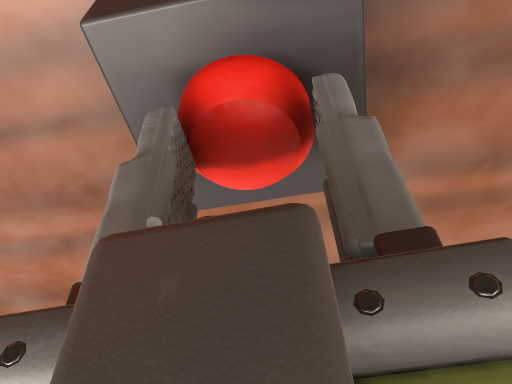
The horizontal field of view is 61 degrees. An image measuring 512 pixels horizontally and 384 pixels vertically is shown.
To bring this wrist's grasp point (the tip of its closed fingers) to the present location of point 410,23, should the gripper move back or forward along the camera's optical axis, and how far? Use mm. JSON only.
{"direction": "forward", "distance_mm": 34}

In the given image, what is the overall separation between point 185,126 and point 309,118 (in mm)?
46

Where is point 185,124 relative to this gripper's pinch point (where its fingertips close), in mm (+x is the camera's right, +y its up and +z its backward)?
(-24, 0, -2)

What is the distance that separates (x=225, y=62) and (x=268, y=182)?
49 millimetres

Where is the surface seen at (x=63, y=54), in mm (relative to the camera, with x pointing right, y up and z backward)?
(-88, 63, -198)

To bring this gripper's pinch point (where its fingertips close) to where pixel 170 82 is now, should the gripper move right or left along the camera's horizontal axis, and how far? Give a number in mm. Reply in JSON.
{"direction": "left", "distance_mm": 31}

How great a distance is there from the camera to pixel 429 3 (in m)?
0.18

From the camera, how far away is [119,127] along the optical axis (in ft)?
0.74

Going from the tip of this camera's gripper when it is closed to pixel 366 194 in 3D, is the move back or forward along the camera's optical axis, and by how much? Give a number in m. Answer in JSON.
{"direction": "back", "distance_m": 0.058}

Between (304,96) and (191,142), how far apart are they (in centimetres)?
4.6

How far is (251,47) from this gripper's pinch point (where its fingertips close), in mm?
29

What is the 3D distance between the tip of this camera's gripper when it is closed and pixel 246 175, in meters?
0.02

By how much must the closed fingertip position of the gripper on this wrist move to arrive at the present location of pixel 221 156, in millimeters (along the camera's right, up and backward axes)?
(-11, -11, -6)

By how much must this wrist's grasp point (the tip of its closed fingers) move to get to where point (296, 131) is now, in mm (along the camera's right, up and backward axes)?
(17, -3, -1)

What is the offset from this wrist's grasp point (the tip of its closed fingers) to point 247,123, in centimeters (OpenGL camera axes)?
(-0.1, 0.0, 0.3)

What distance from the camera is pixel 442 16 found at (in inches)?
7.43

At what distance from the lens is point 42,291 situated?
0.32m

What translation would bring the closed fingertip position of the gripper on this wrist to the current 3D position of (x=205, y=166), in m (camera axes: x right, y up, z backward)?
(-0.017, -0.015, -0.011)

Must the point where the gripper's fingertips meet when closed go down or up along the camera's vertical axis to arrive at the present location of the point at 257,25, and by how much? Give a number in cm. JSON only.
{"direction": "up", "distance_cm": 3.5}

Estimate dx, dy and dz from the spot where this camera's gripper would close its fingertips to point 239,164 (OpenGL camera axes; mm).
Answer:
(-4, -14, -7)
